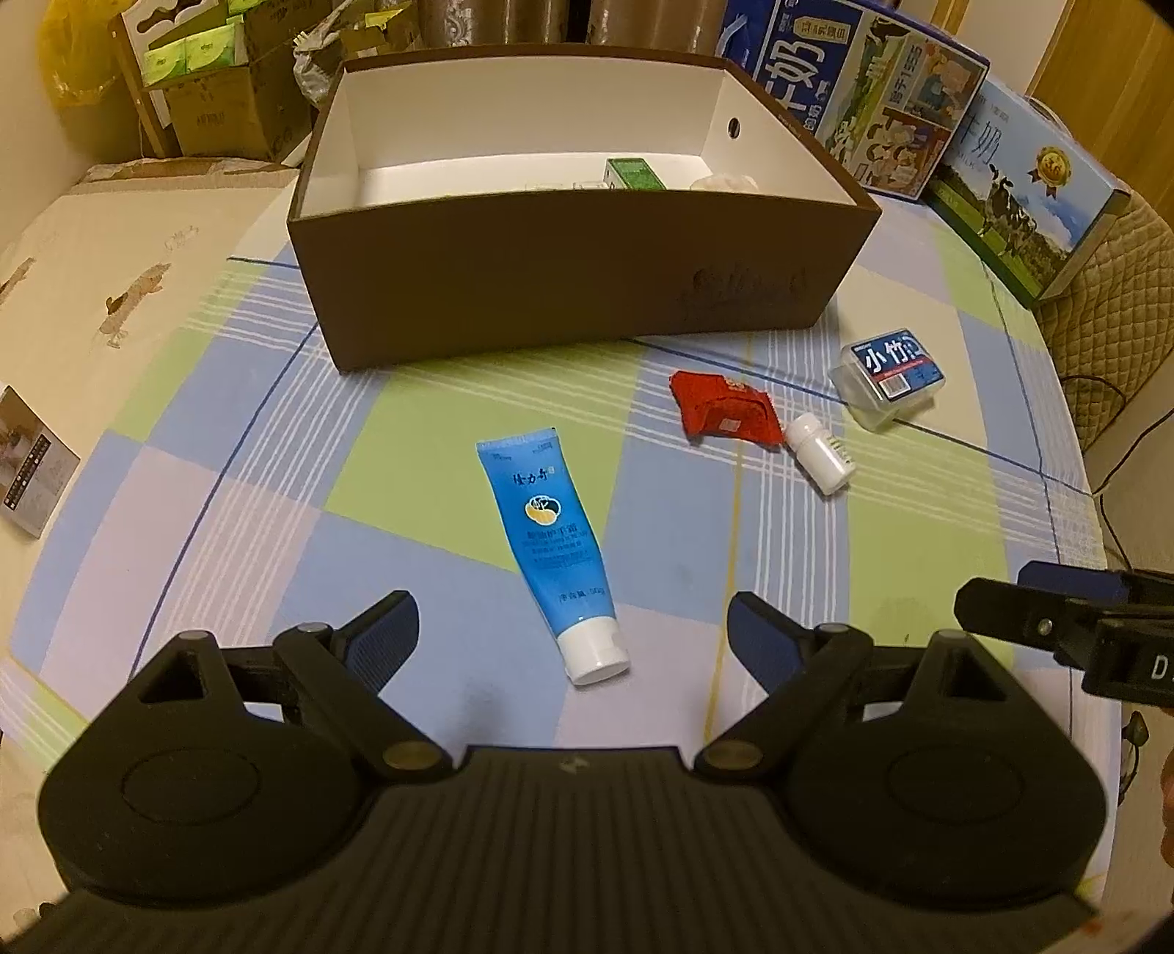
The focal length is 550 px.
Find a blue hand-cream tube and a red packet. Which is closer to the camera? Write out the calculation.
Blue hand-cream tube: pixel (548, 531), depth ≈ 27.2 cm
Red packet: pixel (719, 405), depth ≈ 31.0 cm
Compare the depths: 27.2 < 31.0
Answer: blue hand-cream tube
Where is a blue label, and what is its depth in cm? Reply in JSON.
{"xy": [894, 359], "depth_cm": 33.7}
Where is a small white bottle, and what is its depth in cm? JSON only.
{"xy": [821, 455], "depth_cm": 30.2}
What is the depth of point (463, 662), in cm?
24.4
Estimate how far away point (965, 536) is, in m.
0.310
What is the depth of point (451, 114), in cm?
40.0
